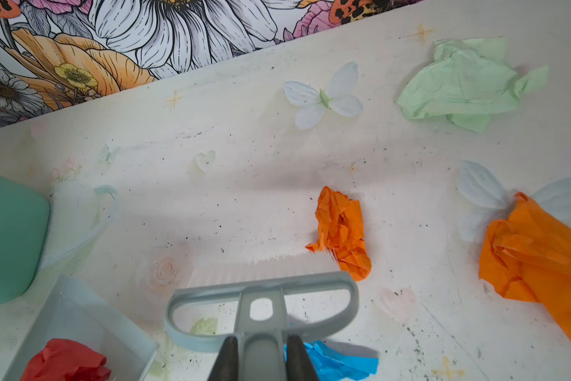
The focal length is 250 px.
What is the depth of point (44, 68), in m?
0.452
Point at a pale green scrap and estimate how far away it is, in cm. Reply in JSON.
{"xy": [469, 85], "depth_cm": 27.5}
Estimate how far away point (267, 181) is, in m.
0.337
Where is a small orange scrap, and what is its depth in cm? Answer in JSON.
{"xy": [341, 230], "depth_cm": 25.8}
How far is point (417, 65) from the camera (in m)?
0.321
